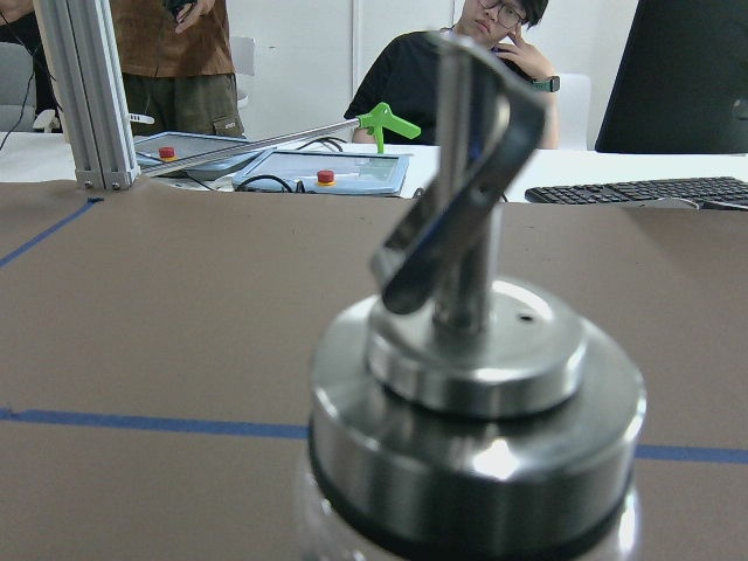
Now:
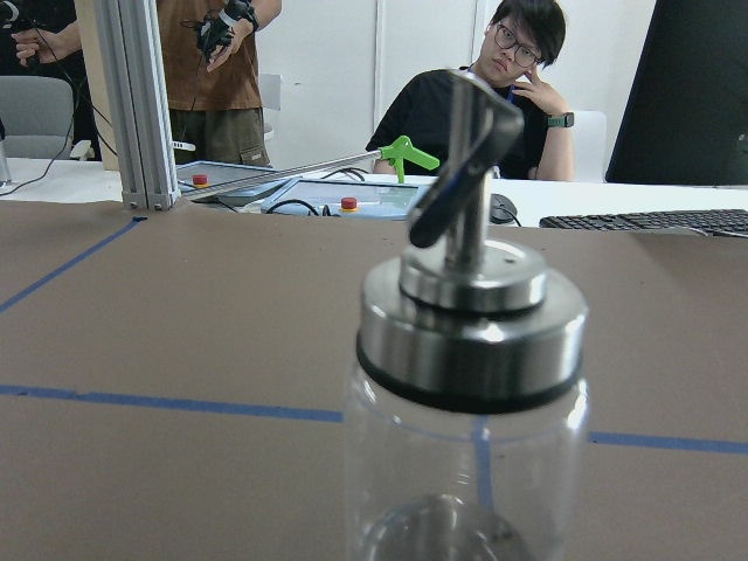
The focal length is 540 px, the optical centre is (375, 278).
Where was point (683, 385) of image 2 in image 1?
[686, 382]
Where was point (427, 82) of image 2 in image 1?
[407, 45]
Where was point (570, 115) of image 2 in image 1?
[556, 78]
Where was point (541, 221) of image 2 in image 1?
[527, 193]
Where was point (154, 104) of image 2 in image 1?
[106, 75]
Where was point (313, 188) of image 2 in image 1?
[288, 160]
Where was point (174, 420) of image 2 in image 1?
[123, 442]
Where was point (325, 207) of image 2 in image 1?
[299, 182]
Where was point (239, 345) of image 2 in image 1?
[199, 347]
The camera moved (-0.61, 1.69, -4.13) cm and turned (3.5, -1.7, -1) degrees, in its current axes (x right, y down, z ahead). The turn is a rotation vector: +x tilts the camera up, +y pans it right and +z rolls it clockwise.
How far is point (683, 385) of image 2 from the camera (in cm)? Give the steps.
Same point in image 1: (686, 382)
Lens distortion: small
Corrected for the turn = (686, 382) rotated by (-3.5, 1.7, 1) degrees = (710, 425)
Parallax in y = 425 - 385 = 40 px
Pixels from centre = 425 - 278 = 147 px
Depth = (focal length * move down - pixels from centre * move ahead) / parallax = (540 * 1.69 - 147 * (-4.13)) / 40 = (912.6 - (-607.11)) / 40 = 1519.71 / 40 = 38.0 cm
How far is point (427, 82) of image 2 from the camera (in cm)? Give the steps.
Same point in image 1: (407, 45)
Lens distortion: small
Corrected for the turn = (407, 45) rotated by (-3.5, 1.7, 1) degrees = (426, 83)
Parallax in x = 426 - 427 = -1 px, too small to triangulate
Depth ≈ 156.4 cm
